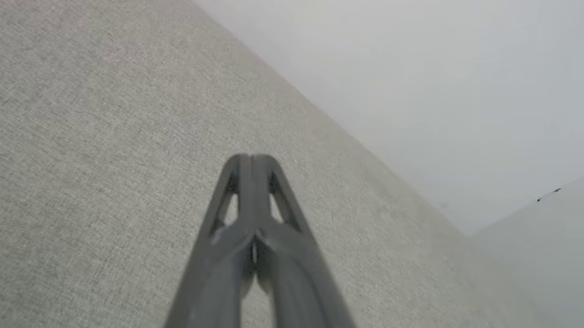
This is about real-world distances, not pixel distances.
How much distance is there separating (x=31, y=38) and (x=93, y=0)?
0.078 metres

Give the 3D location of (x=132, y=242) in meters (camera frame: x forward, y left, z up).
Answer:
(0.210, 0.077, -0.038)

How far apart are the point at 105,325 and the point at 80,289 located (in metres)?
0.018

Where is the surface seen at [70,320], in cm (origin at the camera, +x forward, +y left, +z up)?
(17.6, 8.9, -6.3)

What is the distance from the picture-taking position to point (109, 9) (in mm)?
298

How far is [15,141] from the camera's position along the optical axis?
0.191 meters

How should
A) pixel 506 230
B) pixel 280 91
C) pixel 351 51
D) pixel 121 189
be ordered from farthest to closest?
1. pixel 506 230
2. pixel 351 51
3. pixel 280 91
4. pixel 121 189

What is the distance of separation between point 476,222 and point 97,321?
84.7 cm

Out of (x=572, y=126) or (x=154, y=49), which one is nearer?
(x=154, y=49)

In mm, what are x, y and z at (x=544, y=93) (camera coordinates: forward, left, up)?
(704, -396, 112)

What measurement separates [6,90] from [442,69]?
2.008 ft

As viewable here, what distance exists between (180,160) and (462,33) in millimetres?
522

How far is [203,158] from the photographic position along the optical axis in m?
0.275

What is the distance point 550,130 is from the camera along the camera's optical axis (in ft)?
2.472

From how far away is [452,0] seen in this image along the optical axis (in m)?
0.597

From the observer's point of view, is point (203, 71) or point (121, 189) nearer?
point (121, 189)

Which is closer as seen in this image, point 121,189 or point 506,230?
point 121,189

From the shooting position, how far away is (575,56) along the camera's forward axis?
65.8 cm

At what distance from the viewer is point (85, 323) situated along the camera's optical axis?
17.9cm

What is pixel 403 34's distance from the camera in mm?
633

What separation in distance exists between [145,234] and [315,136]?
22.5 cm

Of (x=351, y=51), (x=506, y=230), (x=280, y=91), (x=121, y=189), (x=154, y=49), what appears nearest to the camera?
(x=121, y=189)

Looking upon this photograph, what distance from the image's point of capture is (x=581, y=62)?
2.187 ft
